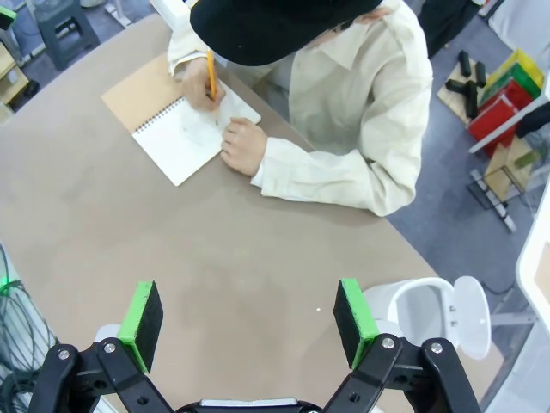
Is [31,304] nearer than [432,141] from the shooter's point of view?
Yes

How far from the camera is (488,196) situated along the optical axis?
5.376 ft

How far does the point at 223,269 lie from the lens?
504mm

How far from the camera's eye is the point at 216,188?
1.767ft

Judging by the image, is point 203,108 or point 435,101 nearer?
point 203,108

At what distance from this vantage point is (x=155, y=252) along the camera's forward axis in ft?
1.626

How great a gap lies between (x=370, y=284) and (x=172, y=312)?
0.343 meters

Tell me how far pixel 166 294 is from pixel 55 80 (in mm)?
560

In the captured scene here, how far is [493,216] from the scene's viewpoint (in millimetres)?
1658

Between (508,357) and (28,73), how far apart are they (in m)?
3.609

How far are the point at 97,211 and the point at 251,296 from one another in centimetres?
31.2

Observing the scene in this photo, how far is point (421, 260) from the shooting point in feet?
1.824

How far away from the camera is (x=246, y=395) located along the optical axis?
45.4 centimetres

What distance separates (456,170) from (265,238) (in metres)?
1.665

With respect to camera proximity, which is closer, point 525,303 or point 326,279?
point 326,279

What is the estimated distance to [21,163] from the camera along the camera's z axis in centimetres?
49.5

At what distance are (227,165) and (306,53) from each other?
0.252m

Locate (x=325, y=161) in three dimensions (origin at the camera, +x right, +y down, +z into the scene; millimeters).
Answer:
(82, -88, 510)

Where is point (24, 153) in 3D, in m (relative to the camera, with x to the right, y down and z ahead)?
(-0.532, -0.129, 0.501)

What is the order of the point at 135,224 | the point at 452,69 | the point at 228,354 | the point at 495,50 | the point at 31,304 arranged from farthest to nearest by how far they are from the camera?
the point at 495,50 > the point at 452,69 > the point at 31,304 > the point at 135,224 > the point at 228,354

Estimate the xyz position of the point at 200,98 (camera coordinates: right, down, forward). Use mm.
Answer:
(-136, -210, 531)

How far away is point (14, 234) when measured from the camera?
1.504 ft

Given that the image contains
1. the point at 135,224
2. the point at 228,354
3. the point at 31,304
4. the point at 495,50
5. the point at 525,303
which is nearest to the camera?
the point at 228,354
